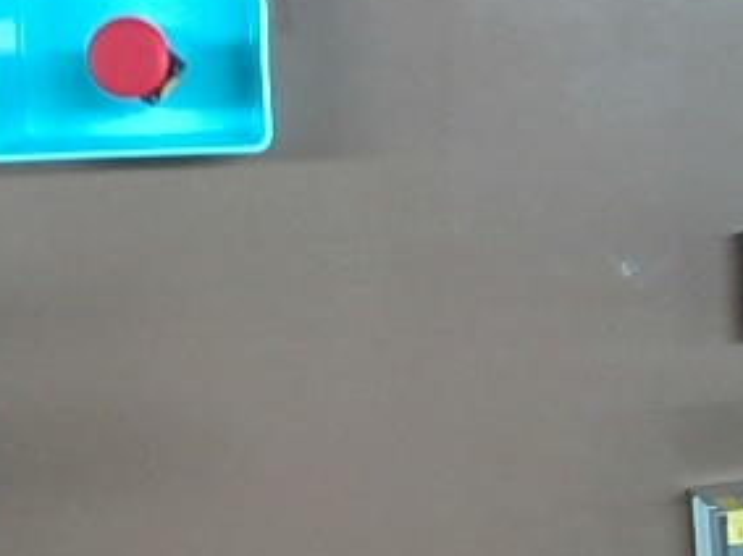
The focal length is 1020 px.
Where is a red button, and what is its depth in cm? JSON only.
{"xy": [127, 56], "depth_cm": 47.5}
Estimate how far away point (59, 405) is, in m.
0.575
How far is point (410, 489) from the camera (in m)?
0.580
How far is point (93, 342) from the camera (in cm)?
57.1
